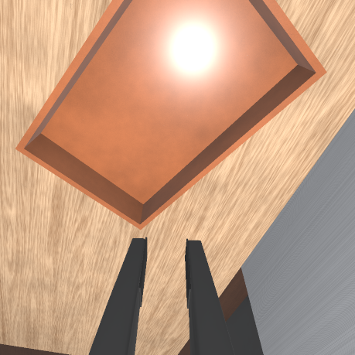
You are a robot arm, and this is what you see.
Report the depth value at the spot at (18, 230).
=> The spot at (18, 230) sits about 38.7 cm away.
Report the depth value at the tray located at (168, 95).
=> The tray located at (168, 95) sits about 27.8 cm away.
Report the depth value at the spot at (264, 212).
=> The spot at (264, 212) sits about 37.0 cm away.
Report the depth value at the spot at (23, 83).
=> The spot at (23, 83) sits about 27.2 cm away.
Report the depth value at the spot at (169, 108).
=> The spot at (169, 108) sits about 28.5 cm away.
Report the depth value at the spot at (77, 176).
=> The spot at (77, 176) sits about 29.8 cm away.
